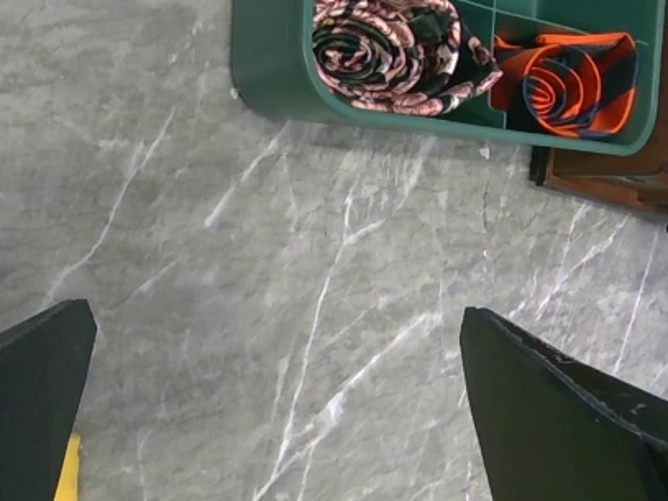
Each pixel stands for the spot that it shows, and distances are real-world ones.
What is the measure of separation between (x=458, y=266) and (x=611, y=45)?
6.06 inches

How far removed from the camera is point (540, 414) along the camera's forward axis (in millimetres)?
101

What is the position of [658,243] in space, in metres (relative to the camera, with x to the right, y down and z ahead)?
(0.267, -0.006, 0.541)

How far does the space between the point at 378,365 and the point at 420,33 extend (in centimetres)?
18.8

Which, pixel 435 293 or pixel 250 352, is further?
pixel 435 293

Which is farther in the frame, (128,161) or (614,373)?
(614,373)

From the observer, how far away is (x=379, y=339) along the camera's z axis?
381mm

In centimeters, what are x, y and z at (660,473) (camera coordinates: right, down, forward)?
(3.4, 2.3, 6.8)

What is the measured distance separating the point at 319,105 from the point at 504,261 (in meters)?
0.226

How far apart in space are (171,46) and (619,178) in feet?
0.991

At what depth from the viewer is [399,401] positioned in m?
0.394

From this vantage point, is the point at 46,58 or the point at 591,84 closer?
the point at 46,58

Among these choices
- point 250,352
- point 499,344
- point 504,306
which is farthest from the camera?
point 504,306

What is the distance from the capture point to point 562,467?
93mm

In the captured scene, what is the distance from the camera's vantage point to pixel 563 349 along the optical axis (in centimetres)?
48.1

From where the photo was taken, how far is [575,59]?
37.0 cm

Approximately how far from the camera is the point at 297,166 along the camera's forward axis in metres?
0.339

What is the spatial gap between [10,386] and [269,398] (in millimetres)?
243

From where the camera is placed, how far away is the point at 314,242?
0.348 metres

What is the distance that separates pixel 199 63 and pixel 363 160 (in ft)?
0.353

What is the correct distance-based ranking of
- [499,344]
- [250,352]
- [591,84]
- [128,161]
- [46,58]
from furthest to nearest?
[591,84] > [250,352] > [128,161] > [46,58] > [499,344]

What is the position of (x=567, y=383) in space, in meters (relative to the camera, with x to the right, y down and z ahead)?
(0.035, 0.020, 0.098)

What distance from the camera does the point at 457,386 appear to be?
16.57 inches
